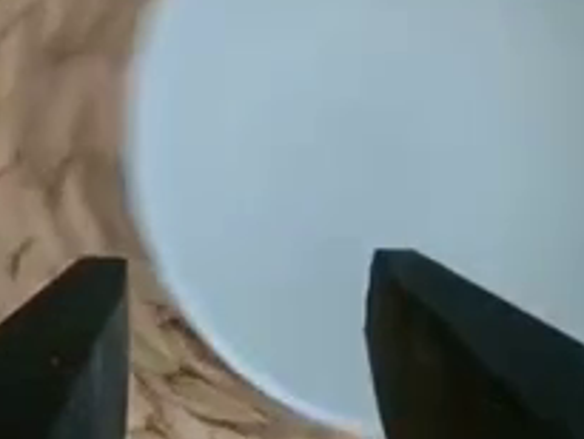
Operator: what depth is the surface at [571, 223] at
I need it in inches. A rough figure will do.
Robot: Somewhere near 11 in.
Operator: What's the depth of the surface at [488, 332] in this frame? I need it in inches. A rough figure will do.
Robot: The camera is 3 in from the surface at [488, 332].
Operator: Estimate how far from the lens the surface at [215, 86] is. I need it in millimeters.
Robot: Estimated at 242 mm.
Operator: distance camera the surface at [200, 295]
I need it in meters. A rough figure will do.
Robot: It's about 0.23 m away.
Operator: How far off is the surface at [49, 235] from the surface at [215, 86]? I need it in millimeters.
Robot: It comes to 79 mm.
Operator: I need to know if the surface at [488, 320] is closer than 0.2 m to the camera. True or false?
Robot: true
